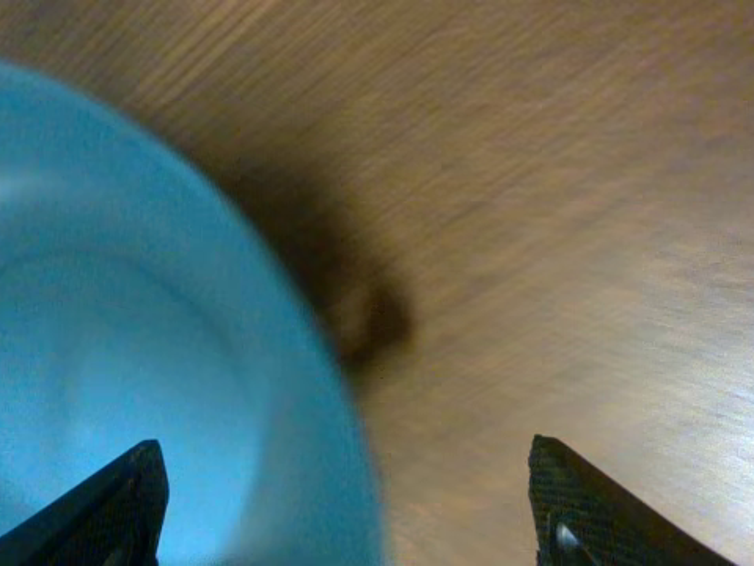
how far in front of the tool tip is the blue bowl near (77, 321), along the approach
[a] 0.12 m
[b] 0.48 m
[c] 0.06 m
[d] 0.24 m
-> c
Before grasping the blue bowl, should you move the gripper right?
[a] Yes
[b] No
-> b
